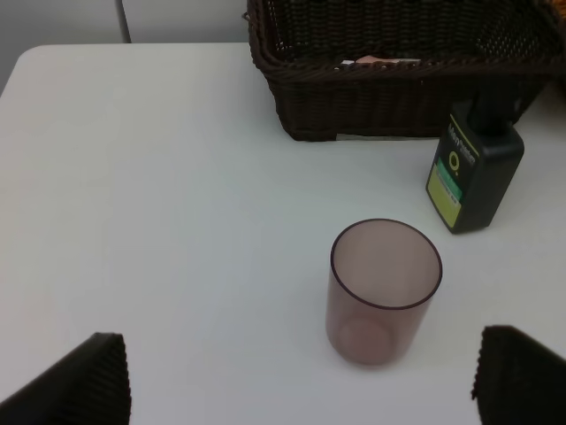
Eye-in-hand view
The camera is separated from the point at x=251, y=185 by 0.495 m.
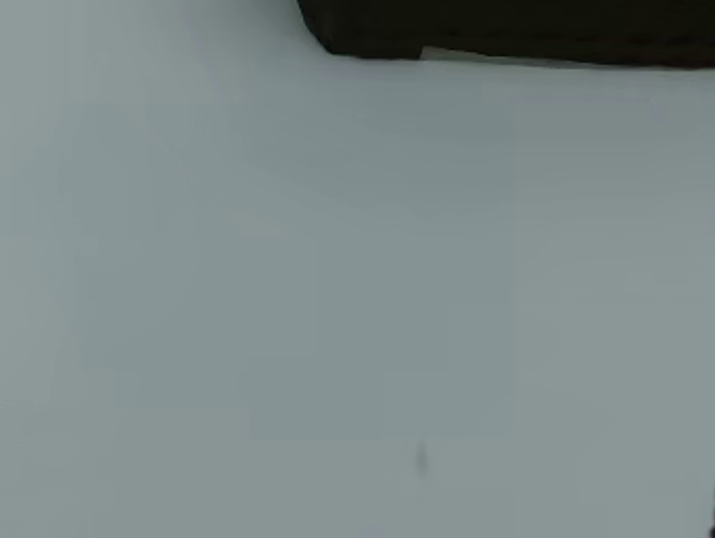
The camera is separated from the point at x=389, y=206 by 0.525 m.
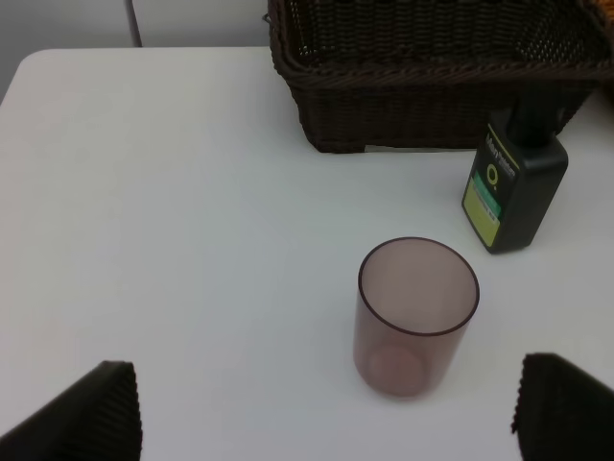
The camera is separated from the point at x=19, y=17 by 0.631 m.
